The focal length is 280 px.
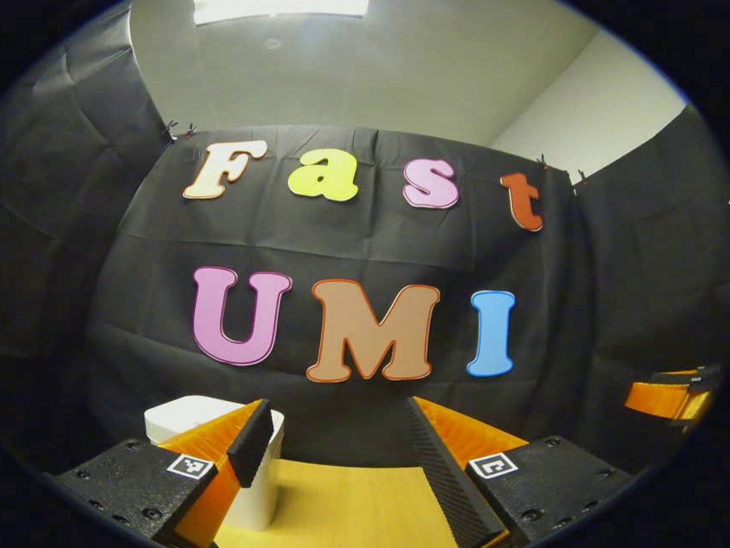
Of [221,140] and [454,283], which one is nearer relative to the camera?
[454,283]

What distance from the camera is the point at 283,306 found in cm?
65.9

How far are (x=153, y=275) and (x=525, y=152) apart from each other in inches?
84.37

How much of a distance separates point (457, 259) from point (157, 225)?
37.84 inches

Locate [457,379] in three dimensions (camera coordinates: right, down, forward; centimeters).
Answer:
(26.6, 33.2, 66.9)

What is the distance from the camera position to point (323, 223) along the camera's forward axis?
2.419ft

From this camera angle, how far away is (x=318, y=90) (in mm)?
1528

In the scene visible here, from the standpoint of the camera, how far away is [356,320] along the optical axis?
64.3 centimetres

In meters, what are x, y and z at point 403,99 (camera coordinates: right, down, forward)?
(0.330, -1.496, 1.620)

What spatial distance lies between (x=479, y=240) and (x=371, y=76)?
163.7 cm

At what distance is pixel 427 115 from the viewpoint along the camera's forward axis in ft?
5.748

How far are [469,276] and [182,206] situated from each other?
3.092 feet

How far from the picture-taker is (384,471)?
582 mm

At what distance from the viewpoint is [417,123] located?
1.864 meters

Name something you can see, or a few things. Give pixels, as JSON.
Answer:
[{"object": "bin", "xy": [184, 415]}]

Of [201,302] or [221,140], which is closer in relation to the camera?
[201,302]

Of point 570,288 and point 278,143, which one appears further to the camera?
point 278,143

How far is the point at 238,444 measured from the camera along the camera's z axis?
0.274 feet
